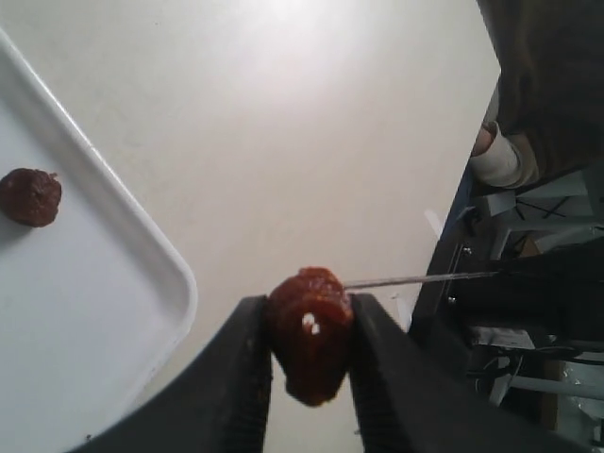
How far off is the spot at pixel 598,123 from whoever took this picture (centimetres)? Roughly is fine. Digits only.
110
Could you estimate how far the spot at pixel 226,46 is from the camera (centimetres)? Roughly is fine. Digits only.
34
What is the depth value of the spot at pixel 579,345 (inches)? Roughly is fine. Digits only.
17
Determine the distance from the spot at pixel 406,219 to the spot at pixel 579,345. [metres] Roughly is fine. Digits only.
0.20
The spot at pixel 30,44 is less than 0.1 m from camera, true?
No
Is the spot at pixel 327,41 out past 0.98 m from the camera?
No
